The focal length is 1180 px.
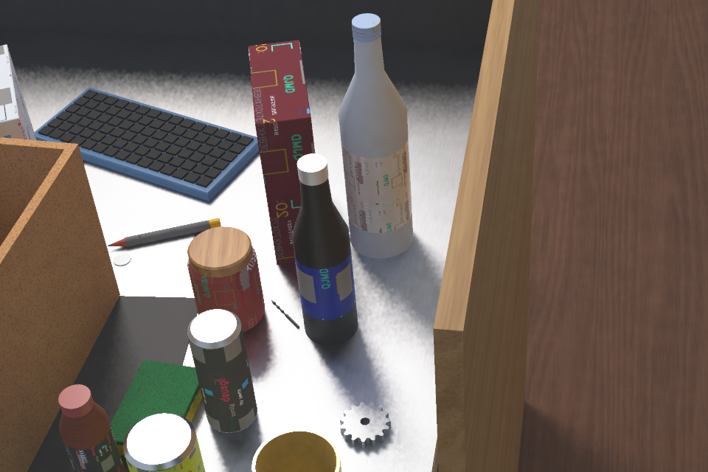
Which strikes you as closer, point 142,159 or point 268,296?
point 268,296

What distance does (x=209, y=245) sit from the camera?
1279 mm

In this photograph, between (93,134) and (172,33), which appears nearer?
(93,134)

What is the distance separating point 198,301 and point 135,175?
313 mm

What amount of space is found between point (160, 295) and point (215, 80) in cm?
44.5

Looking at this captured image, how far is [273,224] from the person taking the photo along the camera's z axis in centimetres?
136.0

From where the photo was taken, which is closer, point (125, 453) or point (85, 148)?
point (125, 453)

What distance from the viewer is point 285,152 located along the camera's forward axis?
1295 mm

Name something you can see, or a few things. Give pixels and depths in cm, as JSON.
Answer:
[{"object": "coin", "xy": [122, 259], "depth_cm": 142.6}, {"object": "bottle", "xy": [87, 432], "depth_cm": 110.7}]

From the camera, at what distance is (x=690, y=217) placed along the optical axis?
2.616m

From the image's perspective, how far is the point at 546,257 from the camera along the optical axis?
8.366ft

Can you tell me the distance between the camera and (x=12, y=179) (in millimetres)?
1277

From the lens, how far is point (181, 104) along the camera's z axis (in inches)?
65.79

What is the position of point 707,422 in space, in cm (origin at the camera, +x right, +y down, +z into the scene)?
(65.5, 34.5, 218.5)

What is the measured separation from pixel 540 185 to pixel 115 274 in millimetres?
1515

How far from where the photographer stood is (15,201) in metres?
1.299

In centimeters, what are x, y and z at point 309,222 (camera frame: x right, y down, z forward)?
(-4.5, -1.4, 119.7)

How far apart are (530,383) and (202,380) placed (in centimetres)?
123.2
